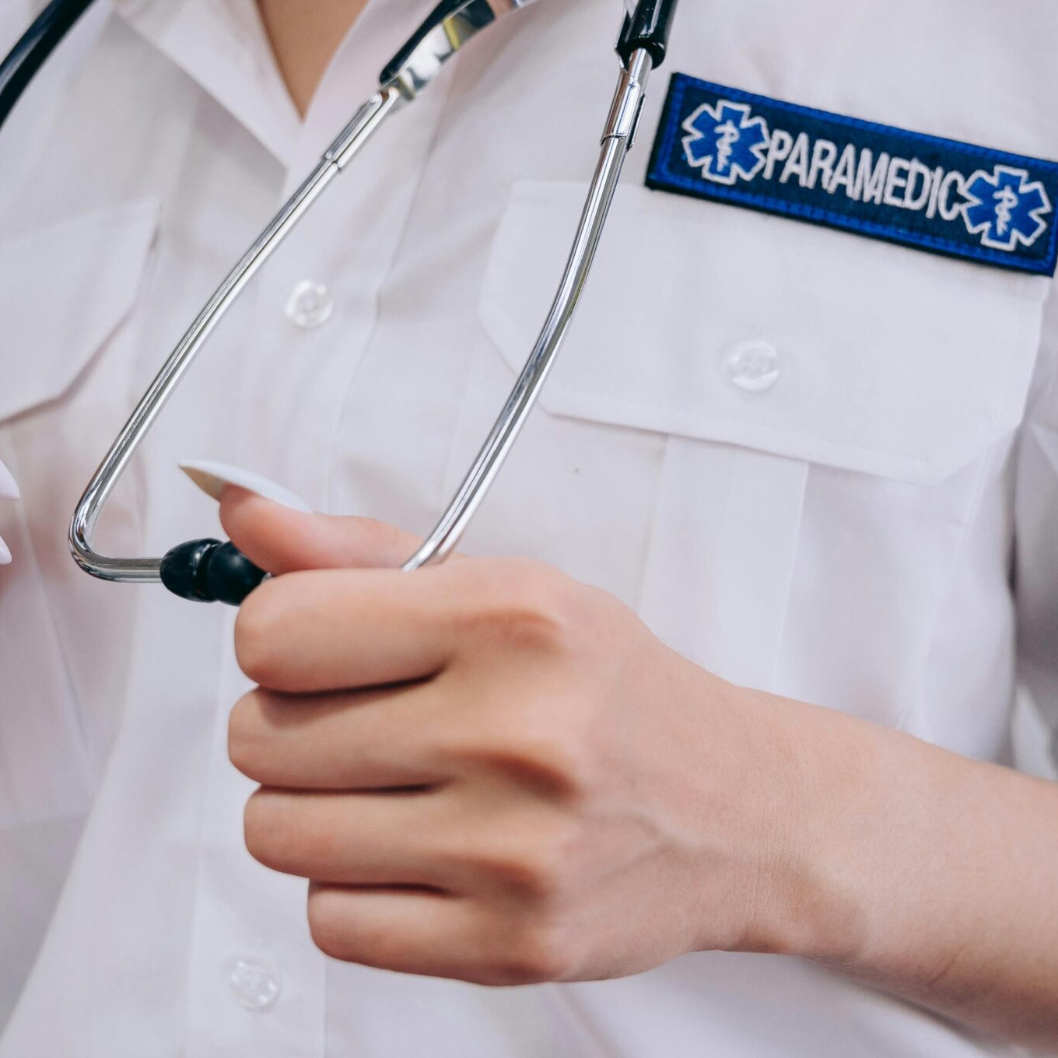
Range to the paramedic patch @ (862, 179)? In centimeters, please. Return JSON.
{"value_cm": 30.5}
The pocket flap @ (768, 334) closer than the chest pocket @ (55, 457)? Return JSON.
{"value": true}
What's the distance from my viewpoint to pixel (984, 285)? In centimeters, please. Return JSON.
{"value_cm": 30.3}
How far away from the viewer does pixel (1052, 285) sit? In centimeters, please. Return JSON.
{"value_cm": 30.8}
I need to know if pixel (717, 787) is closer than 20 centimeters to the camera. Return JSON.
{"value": false}
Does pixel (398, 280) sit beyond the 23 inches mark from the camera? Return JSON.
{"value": false}
